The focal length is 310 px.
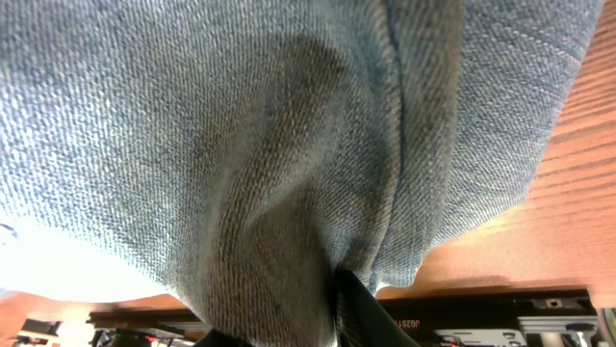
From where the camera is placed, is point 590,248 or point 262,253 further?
point 590,248

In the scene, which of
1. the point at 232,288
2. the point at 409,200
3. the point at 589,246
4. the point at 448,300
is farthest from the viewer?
the point at 448,300

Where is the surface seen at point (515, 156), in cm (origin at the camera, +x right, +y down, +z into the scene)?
(6.6, -0.5, 9.7)

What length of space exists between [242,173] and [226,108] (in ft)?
0.061

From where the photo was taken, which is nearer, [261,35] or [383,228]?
[261,35]

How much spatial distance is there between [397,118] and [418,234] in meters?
0.042

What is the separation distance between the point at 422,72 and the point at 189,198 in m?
0.071

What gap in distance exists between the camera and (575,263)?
0.701ft

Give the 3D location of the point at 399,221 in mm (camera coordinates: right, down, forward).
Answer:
(30, 16, 99)

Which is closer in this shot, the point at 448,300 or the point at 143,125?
the point at 143,125

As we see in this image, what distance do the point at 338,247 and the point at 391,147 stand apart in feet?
0.120

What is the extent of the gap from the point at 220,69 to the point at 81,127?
0.124 feet

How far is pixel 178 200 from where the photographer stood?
90 millimetres

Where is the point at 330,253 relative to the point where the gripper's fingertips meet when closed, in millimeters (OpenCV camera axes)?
(8, -9, 5)

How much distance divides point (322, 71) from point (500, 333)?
0.945 feet

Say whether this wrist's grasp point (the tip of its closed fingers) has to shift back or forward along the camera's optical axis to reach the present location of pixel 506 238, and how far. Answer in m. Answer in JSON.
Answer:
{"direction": "forward", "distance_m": 0.099}

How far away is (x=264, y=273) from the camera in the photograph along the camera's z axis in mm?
80

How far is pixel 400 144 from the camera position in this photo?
8.6cm

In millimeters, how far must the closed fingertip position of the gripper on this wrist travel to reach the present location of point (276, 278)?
16

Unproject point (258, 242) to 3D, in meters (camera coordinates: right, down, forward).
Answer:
(-0.012, 0.018, 0.081)

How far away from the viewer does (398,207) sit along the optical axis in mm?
97

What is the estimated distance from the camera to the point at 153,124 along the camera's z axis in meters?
0.082

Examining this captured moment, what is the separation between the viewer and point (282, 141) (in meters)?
0.081

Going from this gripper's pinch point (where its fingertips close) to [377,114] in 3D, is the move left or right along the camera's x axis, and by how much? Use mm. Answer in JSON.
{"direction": "right", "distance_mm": 20}

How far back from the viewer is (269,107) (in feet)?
0.266

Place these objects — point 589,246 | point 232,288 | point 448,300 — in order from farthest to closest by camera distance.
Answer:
point 448,300 → point 589,246 → point 232,288

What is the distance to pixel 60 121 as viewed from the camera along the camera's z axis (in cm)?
7.6
